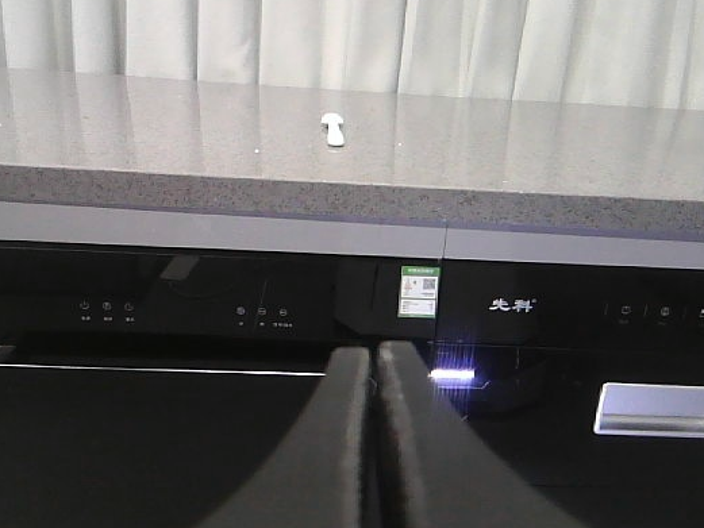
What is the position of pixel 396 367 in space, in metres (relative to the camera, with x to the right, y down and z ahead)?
(0.007, 0.017, 0.109)

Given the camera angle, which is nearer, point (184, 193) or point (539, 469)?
point (184, 193)

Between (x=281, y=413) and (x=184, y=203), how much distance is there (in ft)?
0.94

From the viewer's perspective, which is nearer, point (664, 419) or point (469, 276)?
point (469, 276)

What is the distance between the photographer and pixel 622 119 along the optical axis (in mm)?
1153

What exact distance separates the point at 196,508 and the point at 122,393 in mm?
188

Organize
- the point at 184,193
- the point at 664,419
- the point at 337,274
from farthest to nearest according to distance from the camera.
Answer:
the point at 664,419
the point at 337,274
the point at 184,193

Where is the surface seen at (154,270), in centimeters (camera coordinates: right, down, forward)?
(-22.0, 0.7, 76.3)

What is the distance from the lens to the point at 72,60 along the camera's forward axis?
4.325 feet

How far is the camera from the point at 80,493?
0.88 m

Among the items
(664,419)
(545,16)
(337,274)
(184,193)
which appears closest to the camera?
(184,193)

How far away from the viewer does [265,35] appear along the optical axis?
125.7 cm

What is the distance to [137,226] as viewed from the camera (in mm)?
740

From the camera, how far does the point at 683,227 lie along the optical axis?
2.400 feet

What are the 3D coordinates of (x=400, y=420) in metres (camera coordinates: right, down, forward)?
(0.007, 0.022, 0.094)

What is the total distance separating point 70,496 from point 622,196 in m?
0.75

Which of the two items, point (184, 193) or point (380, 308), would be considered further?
point (380, 308)

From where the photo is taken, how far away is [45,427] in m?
0.84

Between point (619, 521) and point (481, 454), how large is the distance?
3.125ft

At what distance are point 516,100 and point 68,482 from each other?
3.239 ft

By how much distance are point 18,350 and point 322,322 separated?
0.35 meters

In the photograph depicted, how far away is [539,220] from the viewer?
28.65 inches

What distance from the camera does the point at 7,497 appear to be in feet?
2.88
